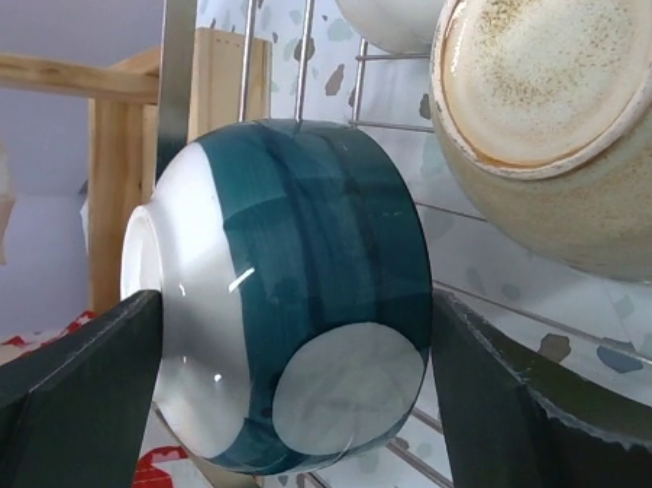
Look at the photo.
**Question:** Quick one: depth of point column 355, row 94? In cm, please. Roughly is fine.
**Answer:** around 30 cm

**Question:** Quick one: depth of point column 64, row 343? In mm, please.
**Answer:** around 104 mm

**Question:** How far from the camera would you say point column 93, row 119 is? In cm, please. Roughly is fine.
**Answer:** around 51 cm

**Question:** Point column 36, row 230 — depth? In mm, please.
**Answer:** around 699 mm

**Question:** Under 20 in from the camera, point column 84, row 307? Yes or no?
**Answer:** no

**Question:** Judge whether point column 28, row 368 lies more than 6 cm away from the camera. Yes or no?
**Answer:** yes

